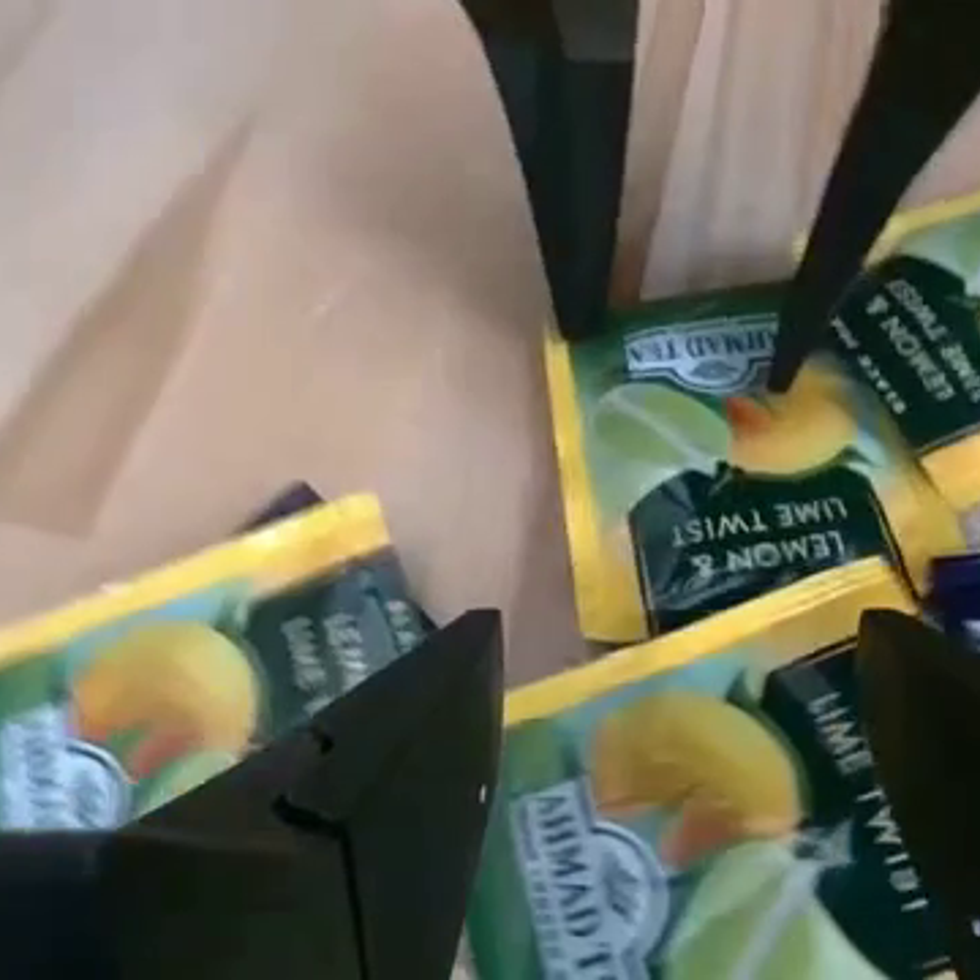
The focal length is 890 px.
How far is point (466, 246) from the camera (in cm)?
19.5
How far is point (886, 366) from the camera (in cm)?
17.0
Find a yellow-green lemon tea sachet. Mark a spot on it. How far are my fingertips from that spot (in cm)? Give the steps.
Where the fingertips would meet: at (696, 642), depth ≈ 10.9 cm
Yellow-green lemon tea sachet: at (739, 488), depth ≈ 15.7 cm
Ahead = object depth - fingertip depth = 15.7 - 10.9 = 4.8 cm
Right of the fingertips ≈ 1.2 cm
Down from the fingertips ≈ -1.9 cm
Distance = √(ahead² + right² + down²) = √(4.8² + 1.2² + (-1.9)²) = 5.3 cm
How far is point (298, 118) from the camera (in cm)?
21.6
